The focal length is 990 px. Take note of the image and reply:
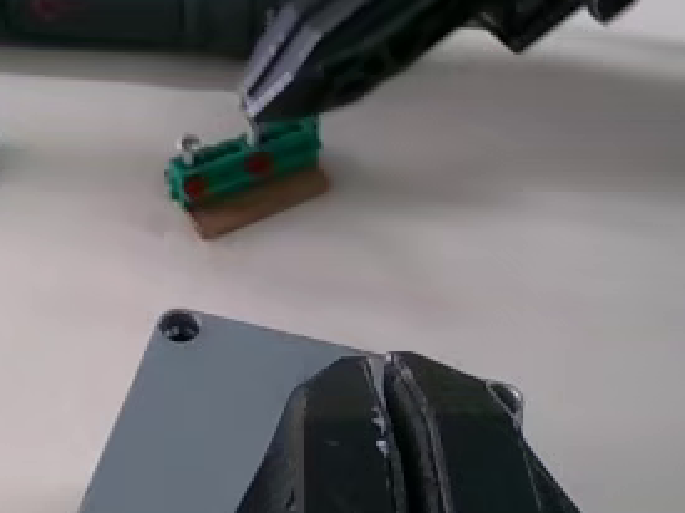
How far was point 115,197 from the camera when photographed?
284 millimetres

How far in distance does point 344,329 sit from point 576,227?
7.9 centimetres

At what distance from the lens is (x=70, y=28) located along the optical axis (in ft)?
1.024

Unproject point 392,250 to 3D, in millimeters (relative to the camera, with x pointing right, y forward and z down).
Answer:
(13, 279, -1)

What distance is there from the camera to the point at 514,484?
0.071m

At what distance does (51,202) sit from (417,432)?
0.225 m

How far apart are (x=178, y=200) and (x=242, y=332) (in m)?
0.098

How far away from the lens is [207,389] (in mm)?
180

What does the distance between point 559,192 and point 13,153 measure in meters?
0.164

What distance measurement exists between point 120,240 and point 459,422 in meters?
0.211

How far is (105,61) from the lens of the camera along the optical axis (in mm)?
326

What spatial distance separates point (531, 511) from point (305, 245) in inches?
8.34

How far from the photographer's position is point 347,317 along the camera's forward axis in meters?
0.262

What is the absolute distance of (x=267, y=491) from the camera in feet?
0.231

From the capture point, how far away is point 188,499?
0.162 m

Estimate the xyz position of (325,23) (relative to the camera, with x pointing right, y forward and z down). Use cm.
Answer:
(-0.5, 26.3, -6.1)

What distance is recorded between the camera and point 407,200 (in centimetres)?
29.3

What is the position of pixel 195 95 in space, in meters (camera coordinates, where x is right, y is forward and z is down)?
(-0.048, 0.318, -0.052)
